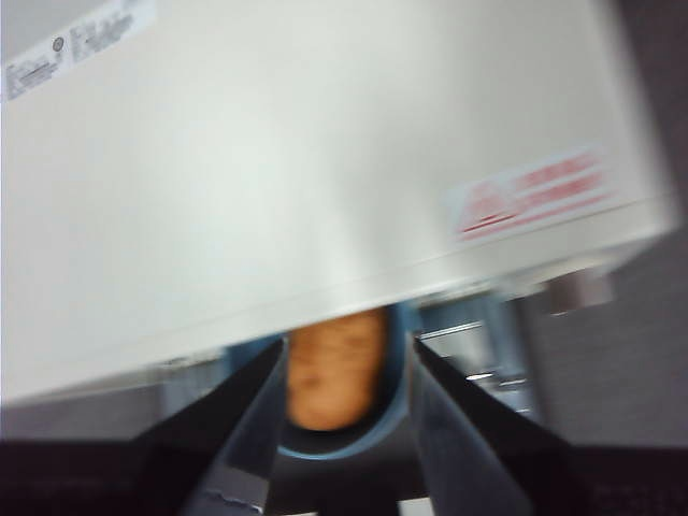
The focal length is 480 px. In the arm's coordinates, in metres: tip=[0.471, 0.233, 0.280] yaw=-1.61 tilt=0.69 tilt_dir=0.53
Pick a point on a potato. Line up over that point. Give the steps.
Potato: at (334, 371)
Going straight down, the gripper lands at: (489, 354)
Gap right in the image ≈ -0.065 m
Gap up in the image ≈ -0.011 m
Image right, in the arm's axes = (cos(yaw), sin(yaw)) = (cos(-1.61), sin(-1.61)) = (-0.039, -0.999)
Image up, in the arm's axes = (-sin(yaw), cos(yaw)) = (0.999, -0.039)
Move = gap right · image right + gap up · image up = -0.065 · (-0.039, -0.999) + (-0.011) · (0.999, -0.039) = (-0.008, 0.065) m
New position = tip + move = (0.471, 0.233) + (-0.008, 0.065) = (0.463, 0.298) m
Distance to move = √((-0.008)² + 0.065²) = 0.065 m
Lined up to begin with (within 0.02 m)? 0.065 ≥ 0.02, so no
